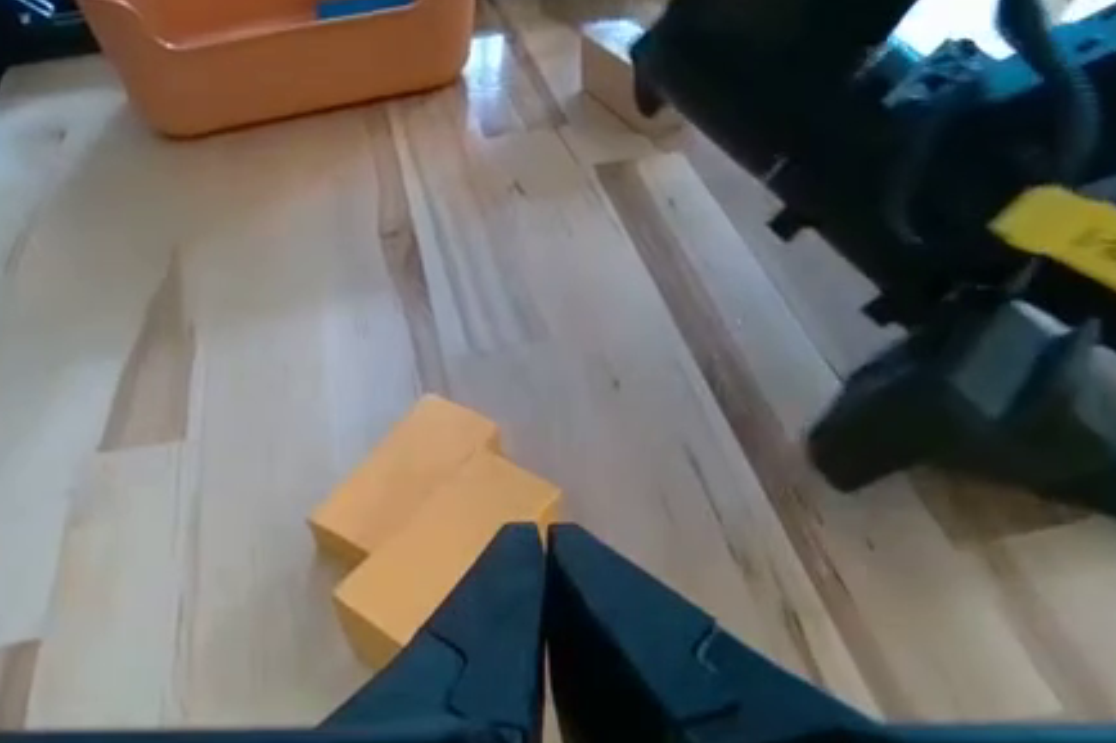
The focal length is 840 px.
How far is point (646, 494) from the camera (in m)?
0.259
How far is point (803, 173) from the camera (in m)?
0.250
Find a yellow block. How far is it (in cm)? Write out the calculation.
Pixel: (492, 497)
Edge pixels: (346, 632), (531, 473)
Span in the image = √((531 - 346)² + (632 - 473)²) = 244 px
Real span ≈ 6.5 cm
Distance = focal length × real span / span in the image = 840 × 6.5 / 244 = 22.4 cm
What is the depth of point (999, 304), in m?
0.219
